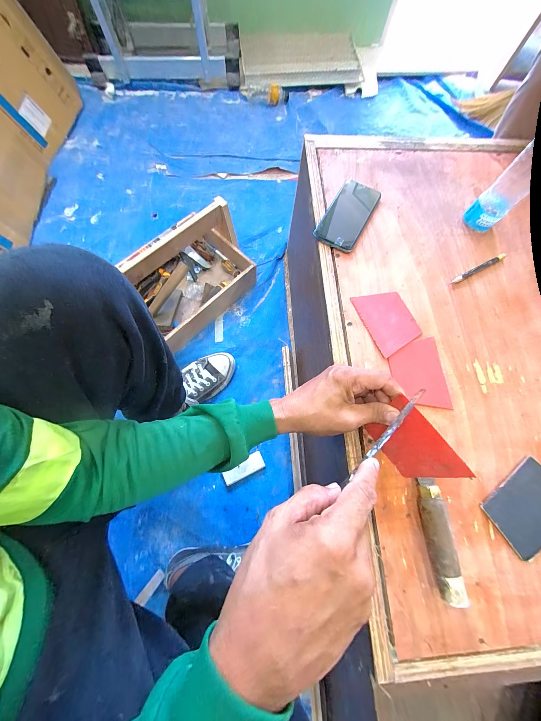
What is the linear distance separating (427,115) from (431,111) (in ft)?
0.12

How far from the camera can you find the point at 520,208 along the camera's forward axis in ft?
1.63

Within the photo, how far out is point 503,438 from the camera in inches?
14.00

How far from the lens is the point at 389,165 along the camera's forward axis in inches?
19.96

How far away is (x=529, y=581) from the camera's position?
305mm

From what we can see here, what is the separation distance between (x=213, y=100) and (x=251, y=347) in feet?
3.47

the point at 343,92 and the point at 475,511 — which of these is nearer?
the point at 475,511

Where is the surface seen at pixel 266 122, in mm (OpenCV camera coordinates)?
(-16, -935, 1000)

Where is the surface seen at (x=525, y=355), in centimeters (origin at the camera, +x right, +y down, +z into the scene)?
(39.7, -0.7, 39.8)

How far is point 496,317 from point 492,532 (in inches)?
12.36

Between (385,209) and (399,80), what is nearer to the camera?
(385,209)

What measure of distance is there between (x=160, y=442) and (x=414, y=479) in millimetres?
331

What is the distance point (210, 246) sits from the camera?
78.6 centimetres

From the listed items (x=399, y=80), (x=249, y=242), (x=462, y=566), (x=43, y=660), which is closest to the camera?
(x=43, y=660)

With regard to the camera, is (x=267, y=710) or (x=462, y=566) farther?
(x=462, y=566)

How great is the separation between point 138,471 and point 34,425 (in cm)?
11.0

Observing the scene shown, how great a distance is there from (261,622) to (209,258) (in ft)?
2.73

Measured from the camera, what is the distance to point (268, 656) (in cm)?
14.8

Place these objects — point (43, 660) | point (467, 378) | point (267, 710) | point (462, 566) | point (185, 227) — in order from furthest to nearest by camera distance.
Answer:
point (185, 227)
point (467, 378)
point (462, 566)
point (43, 660)
point (267, 710)

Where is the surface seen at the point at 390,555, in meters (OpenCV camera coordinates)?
(0.144, 0.234, 0.306)

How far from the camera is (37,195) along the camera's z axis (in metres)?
0.83

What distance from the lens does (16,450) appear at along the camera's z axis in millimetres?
221

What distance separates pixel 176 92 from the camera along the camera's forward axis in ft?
3.38
